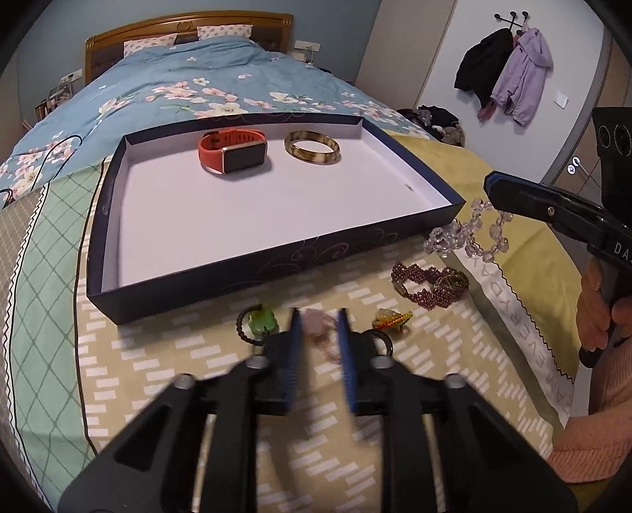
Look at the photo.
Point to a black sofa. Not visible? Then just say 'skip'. skip
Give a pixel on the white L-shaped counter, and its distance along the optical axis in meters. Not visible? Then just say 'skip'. skip
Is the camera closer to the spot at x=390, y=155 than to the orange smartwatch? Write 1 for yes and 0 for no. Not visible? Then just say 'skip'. 0
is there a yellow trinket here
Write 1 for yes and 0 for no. 1
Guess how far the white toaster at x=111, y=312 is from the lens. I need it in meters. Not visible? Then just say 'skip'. skip
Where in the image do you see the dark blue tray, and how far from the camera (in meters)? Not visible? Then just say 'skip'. x=277, y=253, 0.122 m
